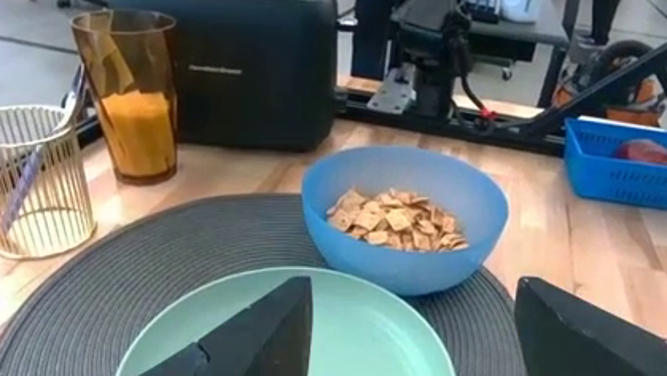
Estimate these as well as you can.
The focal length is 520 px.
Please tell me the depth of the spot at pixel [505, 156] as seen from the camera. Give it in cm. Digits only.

65.7

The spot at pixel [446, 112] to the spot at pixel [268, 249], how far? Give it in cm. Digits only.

36.7

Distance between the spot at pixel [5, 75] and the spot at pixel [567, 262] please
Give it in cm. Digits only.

367.1

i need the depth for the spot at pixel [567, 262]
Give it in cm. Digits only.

46.6

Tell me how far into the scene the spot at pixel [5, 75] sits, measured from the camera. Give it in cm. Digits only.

329.7

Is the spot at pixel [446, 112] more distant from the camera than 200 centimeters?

no

